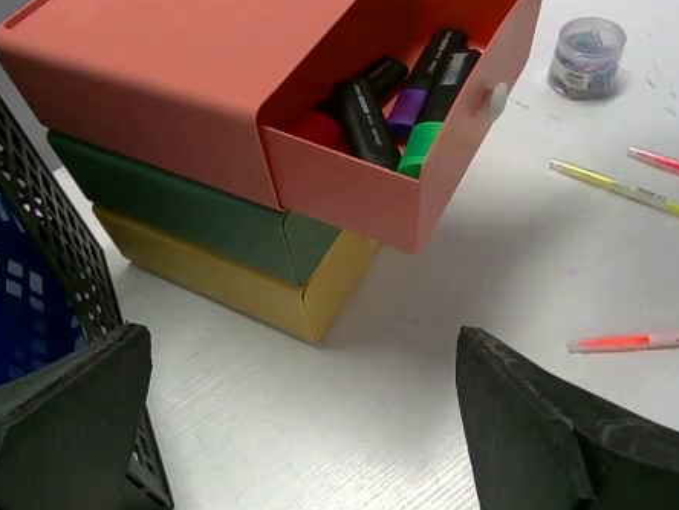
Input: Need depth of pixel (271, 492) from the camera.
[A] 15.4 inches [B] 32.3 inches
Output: A
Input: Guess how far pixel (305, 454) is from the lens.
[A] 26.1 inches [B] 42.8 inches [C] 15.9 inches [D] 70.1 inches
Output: C
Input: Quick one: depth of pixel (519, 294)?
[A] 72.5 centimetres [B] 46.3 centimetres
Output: B
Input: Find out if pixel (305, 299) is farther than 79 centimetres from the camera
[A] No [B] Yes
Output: A
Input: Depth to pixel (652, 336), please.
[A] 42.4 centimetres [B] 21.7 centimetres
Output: A
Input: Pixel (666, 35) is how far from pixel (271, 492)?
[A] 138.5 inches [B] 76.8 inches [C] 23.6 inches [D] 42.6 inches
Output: C
